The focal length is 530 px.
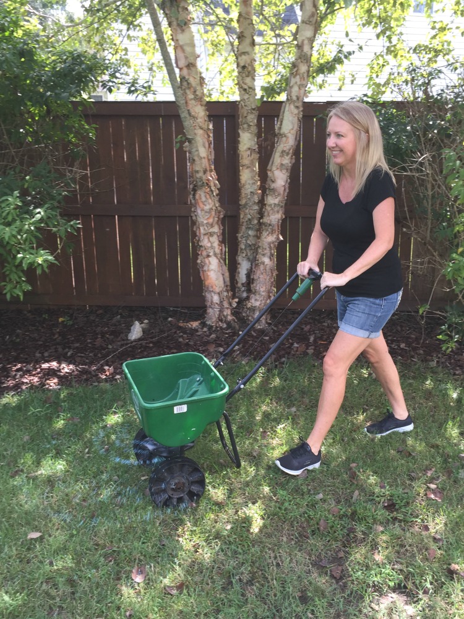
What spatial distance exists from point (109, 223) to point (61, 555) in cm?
400

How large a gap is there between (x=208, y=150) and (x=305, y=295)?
2.08m

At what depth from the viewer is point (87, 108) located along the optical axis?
544 cm

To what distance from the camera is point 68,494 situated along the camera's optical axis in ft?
9.95

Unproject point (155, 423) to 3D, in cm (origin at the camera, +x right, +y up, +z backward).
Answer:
(-38, -57, -265)

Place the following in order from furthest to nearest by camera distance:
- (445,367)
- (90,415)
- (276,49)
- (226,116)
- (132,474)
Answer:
(276,49) > (226,116) > (445,367) > (90,415) > (132,474)

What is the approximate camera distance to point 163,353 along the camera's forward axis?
15.8ft

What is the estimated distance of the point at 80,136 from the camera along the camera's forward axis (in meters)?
5.68

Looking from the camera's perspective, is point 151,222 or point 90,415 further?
point 151,222

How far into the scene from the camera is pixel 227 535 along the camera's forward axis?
107 inches

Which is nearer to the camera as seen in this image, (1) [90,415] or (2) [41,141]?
(1) [90,415]

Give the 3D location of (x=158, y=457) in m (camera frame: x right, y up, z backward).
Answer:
(-0.45, -0.90, -3.25)

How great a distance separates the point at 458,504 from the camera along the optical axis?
9.57 ft

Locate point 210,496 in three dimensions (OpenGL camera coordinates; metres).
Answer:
(-0.12, -1.06, -3.01)

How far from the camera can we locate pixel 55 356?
494 cm

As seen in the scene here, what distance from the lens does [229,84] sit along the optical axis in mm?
8844

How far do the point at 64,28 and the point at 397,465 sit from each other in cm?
596

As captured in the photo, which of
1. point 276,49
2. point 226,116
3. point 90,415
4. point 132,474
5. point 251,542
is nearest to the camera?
point 251,542

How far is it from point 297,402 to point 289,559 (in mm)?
1586

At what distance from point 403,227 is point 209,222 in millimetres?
2162

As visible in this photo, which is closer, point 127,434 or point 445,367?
point 127,434

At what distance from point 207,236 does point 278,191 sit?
772mm

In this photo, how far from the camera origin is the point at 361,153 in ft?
9.32
